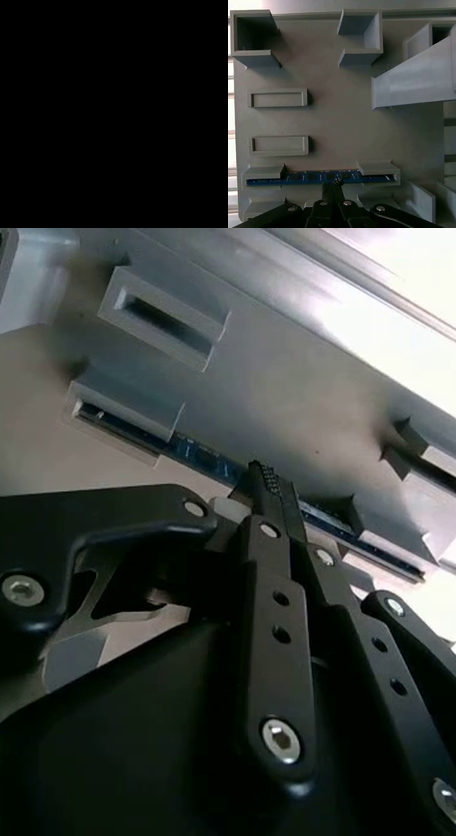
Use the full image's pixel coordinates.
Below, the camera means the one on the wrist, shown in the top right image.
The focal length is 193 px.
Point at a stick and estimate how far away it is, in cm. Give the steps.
Pixel: (306, 177)
Opposite edges: (249, 179), (393, 175)
Span in the image = √((393 - 249)² + (179 - 175)²) = 144 px
Actual span ≈ 13.3 cm
Distance = focal length × actual span / span in the image = 193 × 13.3 / 144 = 17.8 cm
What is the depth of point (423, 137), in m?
0.200
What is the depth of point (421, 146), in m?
0.200
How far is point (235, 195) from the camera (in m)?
0.201
